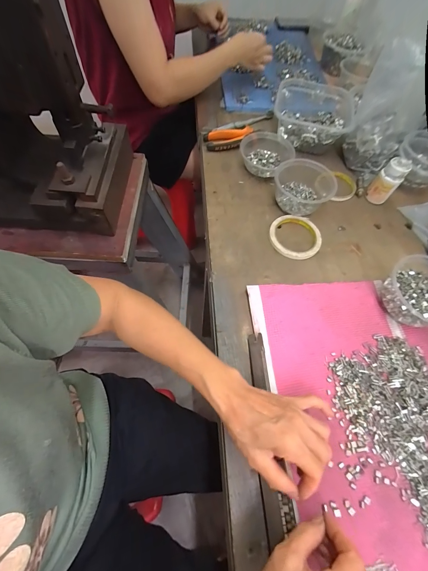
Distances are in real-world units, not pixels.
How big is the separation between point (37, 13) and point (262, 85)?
22.90 inches

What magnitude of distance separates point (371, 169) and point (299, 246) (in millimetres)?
280

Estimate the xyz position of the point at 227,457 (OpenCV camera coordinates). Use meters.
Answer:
(0.018, 0.224, 0.334)

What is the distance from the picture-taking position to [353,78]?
0.72 meters

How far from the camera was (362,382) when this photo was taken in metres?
0.36

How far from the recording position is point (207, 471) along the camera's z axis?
50.3cm

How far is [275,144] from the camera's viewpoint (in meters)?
0.59

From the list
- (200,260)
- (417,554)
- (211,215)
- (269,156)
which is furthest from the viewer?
(200,260)

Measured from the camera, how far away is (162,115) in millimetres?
731

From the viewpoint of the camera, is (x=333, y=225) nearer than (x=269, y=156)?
Yes

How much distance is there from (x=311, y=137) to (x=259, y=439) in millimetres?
595

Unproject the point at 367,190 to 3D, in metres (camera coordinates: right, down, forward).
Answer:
(0.327, -0.202, 0.544)

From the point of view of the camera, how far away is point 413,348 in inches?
15.51

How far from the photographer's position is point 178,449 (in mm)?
515

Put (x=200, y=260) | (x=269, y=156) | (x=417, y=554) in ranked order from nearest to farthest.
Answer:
(x=417, y=554) < (x=269, y=156) < (x=200, y=260)

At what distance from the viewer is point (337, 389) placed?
1.182 feet

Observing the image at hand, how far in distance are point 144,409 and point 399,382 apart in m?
0.46

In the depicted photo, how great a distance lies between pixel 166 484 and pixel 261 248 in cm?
48.7

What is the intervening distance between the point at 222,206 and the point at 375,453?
464 millimetres

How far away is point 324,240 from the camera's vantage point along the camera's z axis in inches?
19.53

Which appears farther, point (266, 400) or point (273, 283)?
point (273, 283)

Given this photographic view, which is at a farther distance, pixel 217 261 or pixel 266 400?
pixel 217 261

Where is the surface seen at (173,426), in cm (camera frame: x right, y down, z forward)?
(-8.5, 29.4, 53.4)
